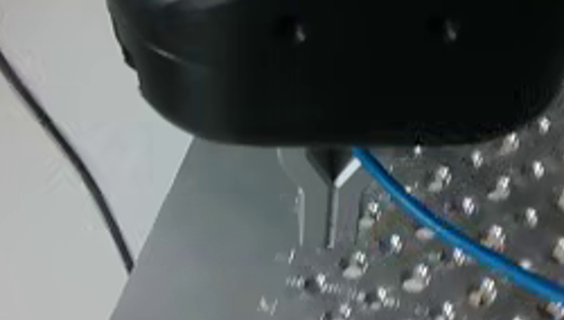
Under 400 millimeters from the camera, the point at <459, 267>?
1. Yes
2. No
1.
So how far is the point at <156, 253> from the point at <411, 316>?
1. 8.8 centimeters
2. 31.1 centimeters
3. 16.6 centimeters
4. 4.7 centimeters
1.
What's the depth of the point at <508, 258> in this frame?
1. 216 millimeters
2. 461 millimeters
1.
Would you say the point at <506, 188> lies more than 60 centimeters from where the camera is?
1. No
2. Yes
1.
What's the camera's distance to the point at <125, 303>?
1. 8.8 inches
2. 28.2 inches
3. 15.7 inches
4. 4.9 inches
1.
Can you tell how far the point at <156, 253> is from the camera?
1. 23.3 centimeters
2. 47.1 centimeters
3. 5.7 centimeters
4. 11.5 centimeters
1.
